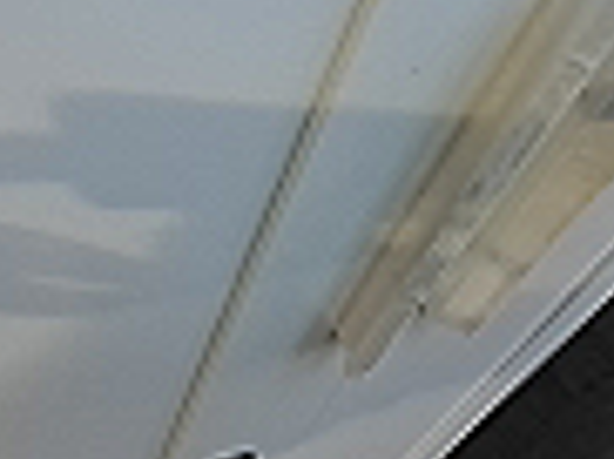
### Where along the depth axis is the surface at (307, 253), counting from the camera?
0.257m.

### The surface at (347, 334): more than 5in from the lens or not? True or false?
True.

